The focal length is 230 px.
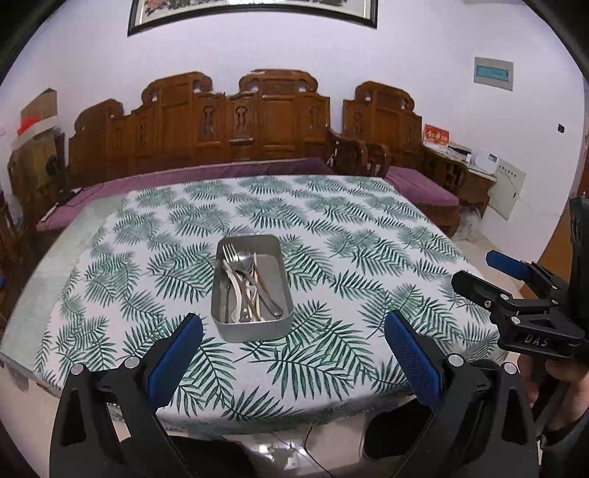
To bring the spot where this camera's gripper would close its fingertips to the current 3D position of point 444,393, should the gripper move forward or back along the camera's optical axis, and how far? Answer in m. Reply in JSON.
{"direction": "back", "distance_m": 0.077}

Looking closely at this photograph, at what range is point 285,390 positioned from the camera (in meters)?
0.267

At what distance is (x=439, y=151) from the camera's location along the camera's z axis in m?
1.415

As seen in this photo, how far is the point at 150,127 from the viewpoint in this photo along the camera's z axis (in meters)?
1.149

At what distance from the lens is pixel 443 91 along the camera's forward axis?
50.43 inches

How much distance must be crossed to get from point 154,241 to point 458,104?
2.444 m

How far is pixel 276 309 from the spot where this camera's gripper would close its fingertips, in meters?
0.251

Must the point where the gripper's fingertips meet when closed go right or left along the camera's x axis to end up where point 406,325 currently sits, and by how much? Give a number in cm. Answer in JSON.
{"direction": "right", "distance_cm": 5.4}

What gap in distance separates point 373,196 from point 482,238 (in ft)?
5.249

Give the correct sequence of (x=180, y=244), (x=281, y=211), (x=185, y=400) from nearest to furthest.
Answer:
(x=185, y=400) < (x=180, y=244) < (x=281, y=211)

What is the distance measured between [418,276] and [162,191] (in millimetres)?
881

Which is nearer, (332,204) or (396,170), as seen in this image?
(332,204)

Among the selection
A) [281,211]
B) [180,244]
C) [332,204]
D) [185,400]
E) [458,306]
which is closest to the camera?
[185,400]

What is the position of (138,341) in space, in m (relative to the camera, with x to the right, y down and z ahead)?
(-0.263, 0.154, 0.295)

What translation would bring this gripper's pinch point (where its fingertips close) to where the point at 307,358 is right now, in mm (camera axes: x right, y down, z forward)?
(20, 126, 178)

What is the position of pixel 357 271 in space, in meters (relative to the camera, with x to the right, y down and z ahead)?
(0.133, 0.044, 0.464)

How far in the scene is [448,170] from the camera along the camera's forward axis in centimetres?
124.6

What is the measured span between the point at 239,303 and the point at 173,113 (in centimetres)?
146.3

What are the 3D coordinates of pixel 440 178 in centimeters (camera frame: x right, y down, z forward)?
(106.1, -51.8, 133.7)

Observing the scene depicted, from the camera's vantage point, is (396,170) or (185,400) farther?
(396,170)

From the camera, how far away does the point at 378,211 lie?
0.685 meters

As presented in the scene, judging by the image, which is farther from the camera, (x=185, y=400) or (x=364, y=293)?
(x=364, y=293)

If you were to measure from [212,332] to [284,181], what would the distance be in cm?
64.4

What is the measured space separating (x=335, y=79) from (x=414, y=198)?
0.988 metres

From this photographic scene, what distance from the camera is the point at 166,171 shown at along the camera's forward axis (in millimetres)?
1245

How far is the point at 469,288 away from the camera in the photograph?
12.9 centimetres

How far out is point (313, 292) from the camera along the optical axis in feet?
1.357
